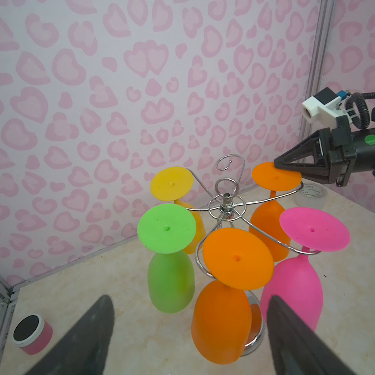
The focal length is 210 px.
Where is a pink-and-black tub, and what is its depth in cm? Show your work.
Position in the image: (32, 334)
Edges: (20, 322), (45, 346)
Span in the image = √((45 − 20)² + (346 − 322)²) = 35 px
Real span ≈ 8.0 cm
Depth = focal length × real span / span in the image = 210 × 8.0 / 35 = 48.0 cm
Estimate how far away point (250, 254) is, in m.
0.228
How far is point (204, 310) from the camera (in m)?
0.253
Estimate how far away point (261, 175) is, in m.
0.357
